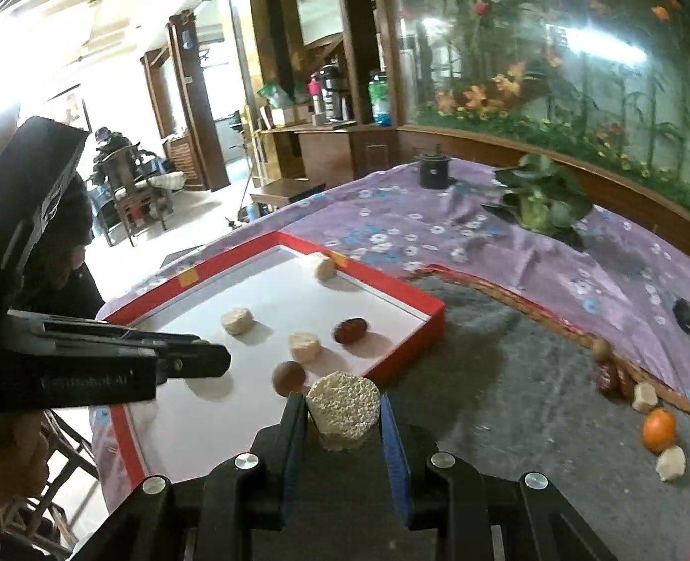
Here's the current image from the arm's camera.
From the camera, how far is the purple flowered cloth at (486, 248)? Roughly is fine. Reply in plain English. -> About 38 cm from the camera.
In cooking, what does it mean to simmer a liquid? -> Cook it just below boiling
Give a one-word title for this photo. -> Gripping
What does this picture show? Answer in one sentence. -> A black gripper holds a pale, rough-textured round piece above a table, next to a red-edged white tray with small items in it.
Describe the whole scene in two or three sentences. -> A black gripper holds a round, off-white piece over a table covered with a purple flowered cloth and a grey mat. A white tray with a red rim holds a few small pale and brown items, and more small items, including an orange one, lie on the right. Behind the table are a glass panel with greenery and flowers, and a bright room with wooden furniture.
